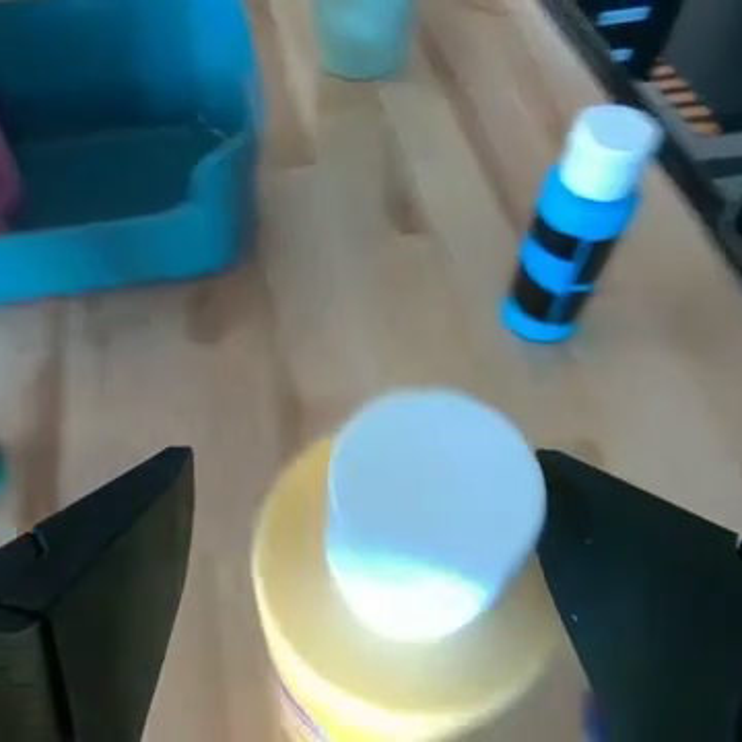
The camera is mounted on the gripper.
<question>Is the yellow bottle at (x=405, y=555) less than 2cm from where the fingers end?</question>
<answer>no</answer>
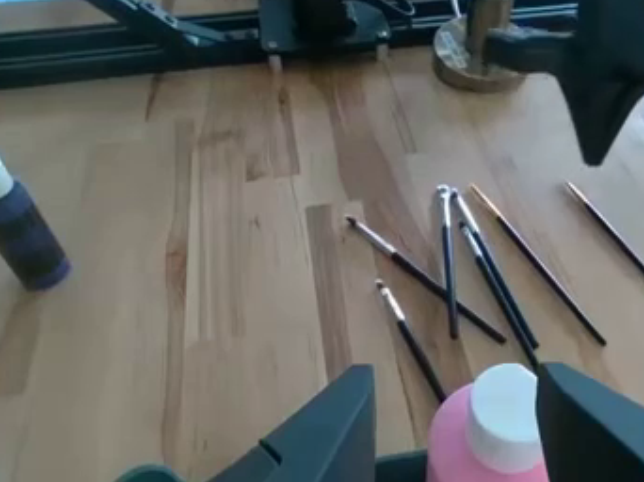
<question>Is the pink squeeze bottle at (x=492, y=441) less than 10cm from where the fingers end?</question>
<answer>yes</answer>
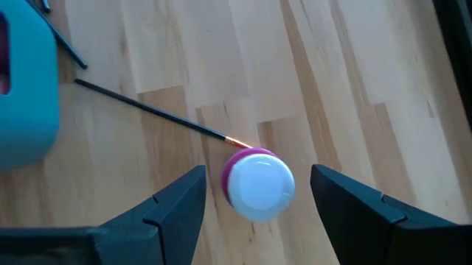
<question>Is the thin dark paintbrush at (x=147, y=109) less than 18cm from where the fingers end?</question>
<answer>yes</answer>
